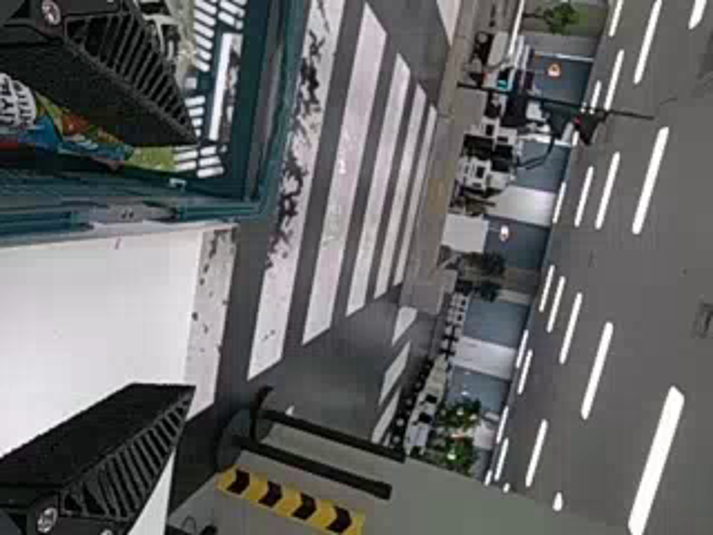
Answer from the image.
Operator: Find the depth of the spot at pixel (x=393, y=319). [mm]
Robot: 6604 millimetres
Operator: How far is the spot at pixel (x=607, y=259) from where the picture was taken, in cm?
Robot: 687 centimetres
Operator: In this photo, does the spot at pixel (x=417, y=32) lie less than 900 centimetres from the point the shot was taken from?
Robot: yes
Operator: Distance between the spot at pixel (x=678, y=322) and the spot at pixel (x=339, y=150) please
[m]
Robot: 3.15 metres
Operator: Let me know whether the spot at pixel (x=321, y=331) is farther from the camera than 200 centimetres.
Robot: yes
